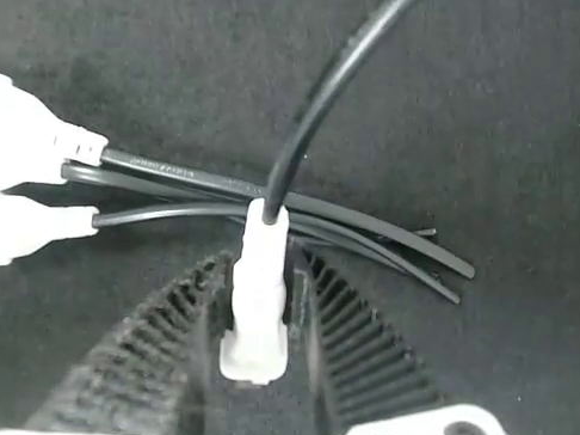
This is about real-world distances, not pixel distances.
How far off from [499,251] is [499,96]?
0.177 feet

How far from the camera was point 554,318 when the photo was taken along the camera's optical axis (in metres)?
0.18

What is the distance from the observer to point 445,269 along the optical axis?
0.19 metres

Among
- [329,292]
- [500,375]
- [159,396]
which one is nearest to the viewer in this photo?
[159,396]

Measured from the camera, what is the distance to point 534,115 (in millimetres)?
187

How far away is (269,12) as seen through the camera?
0.19 m

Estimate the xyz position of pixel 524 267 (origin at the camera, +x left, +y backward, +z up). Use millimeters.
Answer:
(-80, -185, -17)

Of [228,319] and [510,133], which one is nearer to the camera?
[228,319]

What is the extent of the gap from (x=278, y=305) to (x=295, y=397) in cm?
7.6

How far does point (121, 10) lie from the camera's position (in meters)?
0.19

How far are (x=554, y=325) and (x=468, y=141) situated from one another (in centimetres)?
6.8

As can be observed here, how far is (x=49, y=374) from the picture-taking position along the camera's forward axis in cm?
19.0

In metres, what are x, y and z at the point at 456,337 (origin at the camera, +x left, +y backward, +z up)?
(-0.056, -0.185, -0.041)

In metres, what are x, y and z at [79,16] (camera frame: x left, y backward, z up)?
(0.076, -0.194, 0.072)

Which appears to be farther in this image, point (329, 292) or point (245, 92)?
point (245, 92)

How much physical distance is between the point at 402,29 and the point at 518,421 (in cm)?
13.9

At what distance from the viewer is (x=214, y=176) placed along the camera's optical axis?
170 mm

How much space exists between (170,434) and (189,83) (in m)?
0.14

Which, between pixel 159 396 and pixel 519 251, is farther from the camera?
pixel 519 251

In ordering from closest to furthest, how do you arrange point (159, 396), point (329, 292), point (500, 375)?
point (159, 396) < point (329, 292) < point (500, 375)

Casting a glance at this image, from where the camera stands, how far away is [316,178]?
189 millimetres

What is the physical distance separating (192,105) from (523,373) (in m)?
0.15

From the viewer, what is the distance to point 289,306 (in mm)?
124
